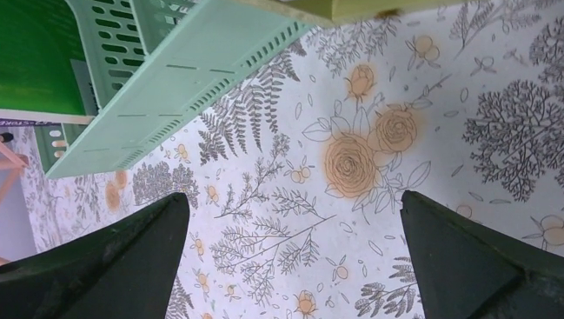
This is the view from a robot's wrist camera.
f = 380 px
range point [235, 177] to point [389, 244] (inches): 6
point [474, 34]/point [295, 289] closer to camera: point [474, 34]
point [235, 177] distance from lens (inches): 13
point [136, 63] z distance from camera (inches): 13
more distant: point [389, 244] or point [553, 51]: point [389, 244]
